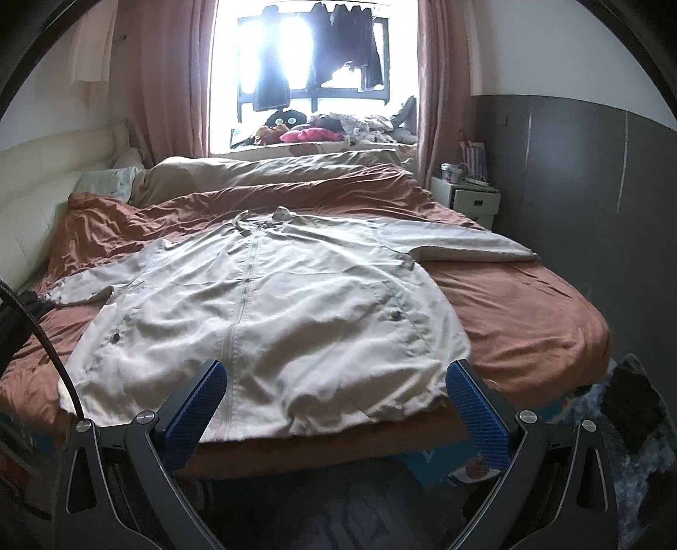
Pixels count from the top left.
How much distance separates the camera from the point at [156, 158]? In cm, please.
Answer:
approximately 136.6cm
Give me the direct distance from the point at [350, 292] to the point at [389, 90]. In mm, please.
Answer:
approximately 2609mm
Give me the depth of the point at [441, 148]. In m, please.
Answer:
approximately 1.585m
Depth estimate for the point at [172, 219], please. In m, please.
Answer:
approximately 0.840m
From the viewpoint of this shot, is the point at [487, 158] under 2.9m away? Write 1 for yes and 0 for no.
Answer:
1
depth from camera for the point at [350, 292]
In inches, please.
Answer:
approximately 16.3in
